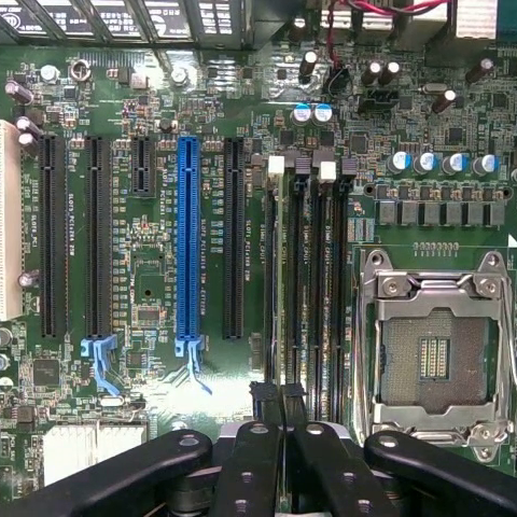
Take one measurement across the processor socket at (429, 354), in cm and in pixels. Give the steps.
True span ≈ 7.9 cm
Opposite edges: (352, 353), (514, 357)
Span in pixels = √((514 − 352)² + (357 − 353)²) = 162 px
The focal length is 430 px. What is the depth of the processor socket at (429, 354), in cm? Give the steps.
Distance from the camera = focal length × true span / span in pixels = 430 × 7.9 / 162 = 21.0 cm
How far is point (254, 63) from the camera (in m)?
0.195
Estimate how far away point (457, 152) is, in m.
0.200
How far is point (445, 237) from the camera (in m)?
0.201
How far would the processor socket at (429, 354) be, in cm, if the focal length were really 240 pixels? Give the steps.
Distance from the camera = focal length × true span / span in pixels = 240 × 7.9 / 162 = 11.7 cm
